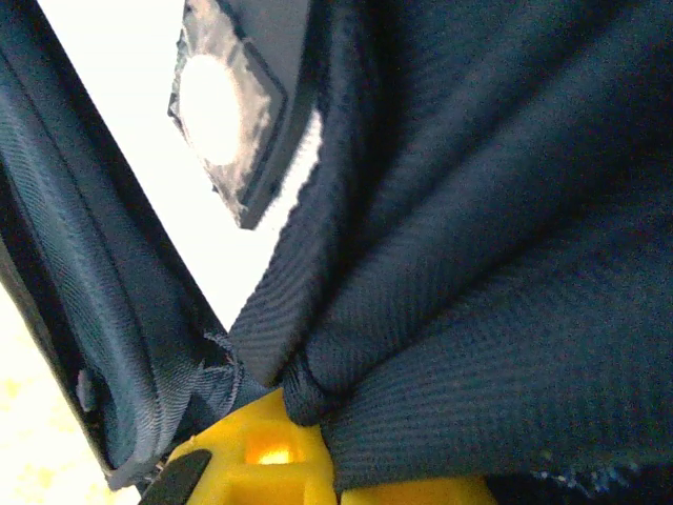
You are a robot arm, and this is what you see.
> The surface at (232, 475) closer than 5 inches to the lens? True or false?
True.
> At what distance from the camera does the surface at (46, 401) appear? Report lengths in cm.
Roughly 64.1 centimeters.
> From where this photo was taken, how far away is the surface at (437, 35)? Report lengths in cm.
Roughly 6.5 centimeters.
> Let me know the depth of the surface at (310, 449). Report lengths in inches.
Roughly 2.5 inches.
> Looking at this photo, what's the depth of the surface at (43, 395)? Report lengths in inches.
Roughly 25.2 inches.
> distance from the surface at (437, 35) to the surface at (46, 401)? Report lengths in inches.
Roughly 31.4 inches.
